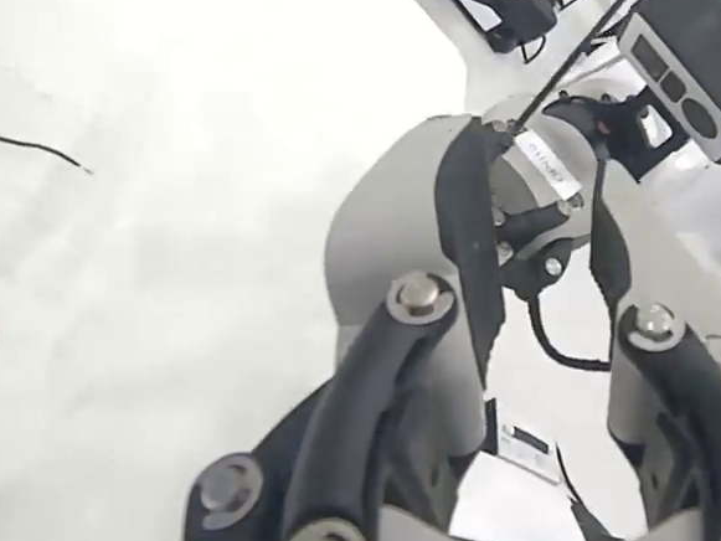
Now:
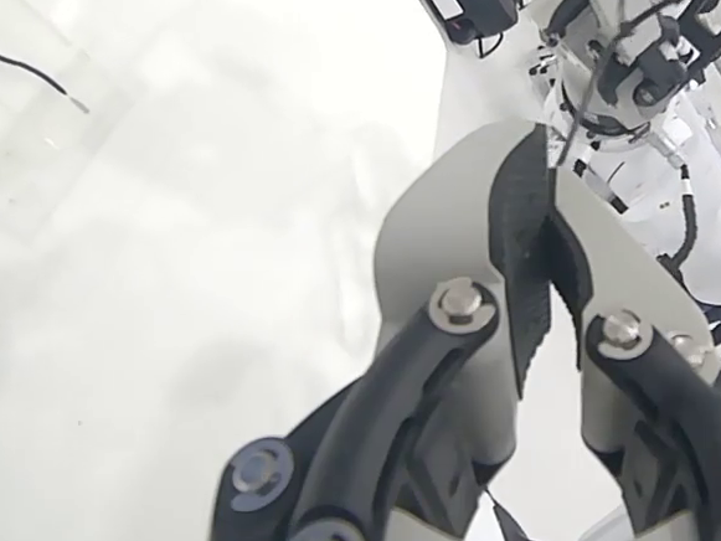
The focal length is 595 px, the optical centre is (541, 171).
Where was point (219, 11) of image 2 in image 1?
[225, 66]
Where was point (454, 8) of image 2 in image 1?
[493, 18]
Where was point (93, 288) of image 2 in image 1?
[118, 335]
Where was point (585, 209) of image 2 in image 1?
moved
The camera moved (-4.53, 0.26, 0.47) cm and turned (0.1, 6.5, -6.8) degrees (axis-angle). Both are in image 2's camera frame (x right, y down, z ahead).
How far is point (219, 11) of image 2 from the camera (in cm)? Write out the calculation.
Same point in image 1: (225, 66)
Lens distortion: too large to triangulate
Estimated depth: about 36.0 cm
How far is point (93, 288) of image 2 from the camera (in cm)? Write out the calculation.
Same point in image 1: (118, 335)
Lens distortion: too large to triangulate
Estimated depth: about 22.4 cm
